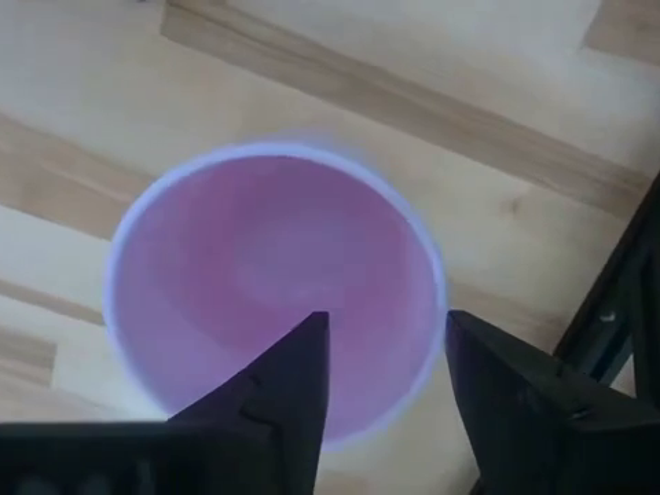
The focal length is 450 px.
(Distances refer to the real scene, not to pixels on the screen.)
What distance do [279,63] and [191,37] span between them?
35mm

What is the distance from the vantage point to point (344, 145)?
18.5cm

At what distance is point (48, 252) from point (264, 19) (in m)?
0.139

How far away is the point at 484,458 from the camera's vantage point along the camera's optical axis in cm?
8.3

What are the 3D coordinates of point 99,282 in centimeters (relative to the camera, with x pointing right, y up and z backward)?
(-10.6, -1.6, -20.7)

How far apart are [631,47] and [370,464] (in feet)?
0.746

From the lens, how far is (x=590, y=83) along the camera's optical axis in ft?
0.573

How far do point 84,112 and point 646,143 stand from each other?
0.767ft

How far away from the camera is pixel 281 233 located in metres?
0.182

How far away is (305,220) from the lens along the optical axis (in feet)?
0.592

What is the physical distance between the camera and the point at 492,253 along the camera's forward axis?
198 millimetres

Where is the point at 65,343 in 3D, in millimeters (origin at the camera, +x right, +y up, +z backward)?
(-128, -46, -217)

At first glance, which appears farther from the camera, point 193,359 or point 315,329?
point 193,359

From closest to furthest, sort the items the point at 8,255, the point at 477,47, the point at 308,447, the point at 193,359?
the point at 308,447 < the point at 193,359 < the point at 477,47 < the point at 8,255

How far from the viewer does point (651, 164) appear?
0.602 ft

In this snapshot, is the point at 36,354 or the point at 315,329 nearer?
the point at 315,329

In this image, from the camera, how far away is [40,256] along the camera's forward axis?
0.204 meters

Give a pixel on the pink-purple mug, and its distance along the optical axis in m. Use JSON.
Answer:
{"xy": [274, 288], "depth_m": 0.186}
